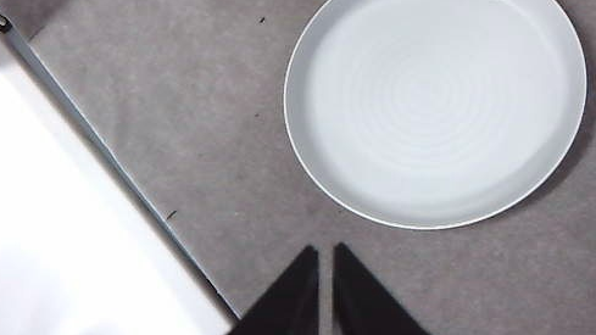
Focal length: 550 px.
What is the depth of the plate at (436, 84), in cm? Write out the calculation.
Physical span ≈ 18.4 cm
Edge pixels: (284, 91), (585, 91)
Span in pixels = 585 - 284 = 301 px
Depth = focal length * physical span / span in pixels = 550 * 18.4 / 301 = 33.6 cm
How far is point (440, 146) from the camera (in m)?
0.342
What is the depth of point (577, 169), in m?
0.317
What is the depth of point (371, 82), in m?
0.369
